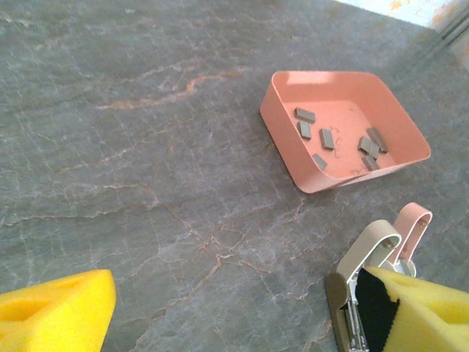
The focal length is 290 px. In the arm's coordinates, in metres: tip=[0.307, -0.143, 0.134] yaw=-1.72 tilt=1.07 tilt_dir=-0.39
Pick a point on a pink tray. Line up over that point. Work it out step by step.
Pink tray: pixel (293, 157)
Going straight down, the gripper lands at: (165, 322)
Gap right in the picture ≈ 0.102 m
Gap up in the picture ≈ 0.144 m
Picture right, in the arm's axes = (cos(yaw), sin(yaw)) = (cos(-1.72), sin(-1.72)) = (-0.149, -0.989)
Picture up, in the arm's axes = (-sin(yaw), cos(yaw)) = (0.989, -0.149)
Move = gap right × picture right + gap up × picture up = 0.102 × (-0.149, -0.989) + 0.144 × (0.989, -0.149) = (0.127, -0.122) m
Target = tip + move = (0.307, -0.143) + (0.127, -0.122) = (0.434, -0.265) m
Distance to move = √(0.127² + (-0.122)²) = 0.176 m
Already lined up (within 0.02 m)? 0.176 ≥ 0.02, so no
